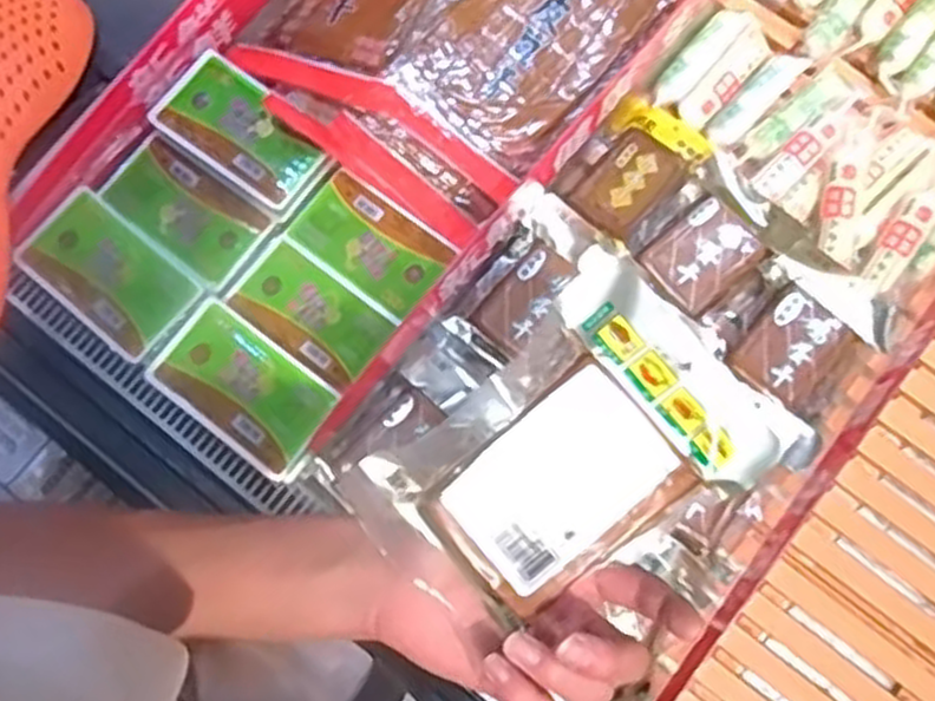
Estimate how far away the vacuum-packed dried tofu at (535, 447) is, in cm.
40.7
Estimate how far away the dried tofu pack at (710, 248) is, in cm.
82.2
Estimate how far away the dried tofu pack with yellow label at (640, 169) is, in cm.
86.4
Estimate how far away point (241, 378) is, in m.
0.743
